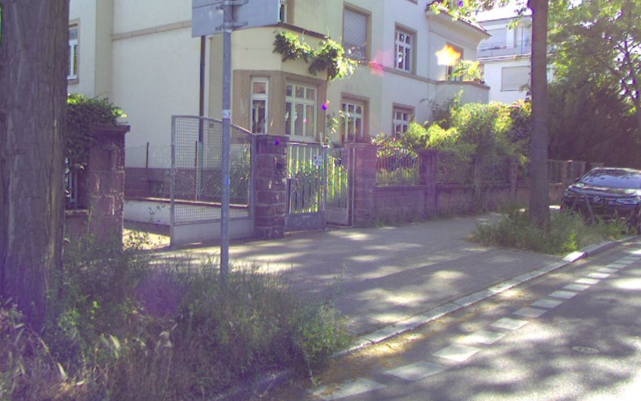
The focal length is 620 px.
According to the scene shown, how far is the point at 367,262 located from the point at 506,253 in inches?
128

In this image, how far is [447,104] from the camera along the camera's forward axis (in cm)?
2919

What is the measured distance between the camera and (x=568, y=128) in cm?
3432

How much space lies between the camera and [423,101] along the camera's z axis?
92.3ft

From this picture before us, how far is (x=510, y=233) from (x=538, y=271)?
3240mm

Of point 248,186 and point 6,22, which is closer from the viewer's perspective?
point 6,22

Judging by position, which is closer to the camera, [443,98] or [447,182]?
[447,182]

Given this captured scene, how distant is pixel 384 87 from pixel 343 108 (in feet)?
10.6

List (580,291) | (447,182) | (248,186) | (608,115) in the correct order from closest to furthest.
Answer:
(580,291) < (248,186) < (447,182) < (608,115)

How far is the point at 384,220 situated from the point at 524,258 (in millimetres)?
4088

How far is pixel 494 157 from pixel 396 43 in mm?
6398

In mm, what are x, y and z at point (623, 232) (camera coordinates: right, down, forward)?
(6743, 670, 15455)

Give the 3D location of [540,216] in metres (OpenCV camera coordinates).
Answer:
(4.41, 0.30, 13.69)

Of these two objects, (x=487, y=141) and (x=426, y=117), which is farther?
(x=426, y=117)

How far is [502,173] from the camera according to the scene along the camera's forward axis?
72.2 ft

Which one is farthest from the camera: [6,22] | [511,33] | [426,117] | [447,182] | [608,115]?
[511,33]

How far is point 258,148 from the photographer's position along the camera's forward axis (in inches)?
437

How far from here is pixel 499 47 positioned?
48.3 m

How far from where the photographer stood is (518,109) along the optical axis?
102ft

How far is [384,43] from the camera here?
25.1 metres

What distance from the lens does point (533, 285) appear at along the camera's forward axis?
8.82 m

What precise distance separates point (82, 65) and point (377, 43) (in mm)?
11379

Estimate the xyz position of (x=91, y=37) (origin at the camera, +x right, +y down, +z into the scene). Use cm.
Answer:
(-716, -492, 1859)
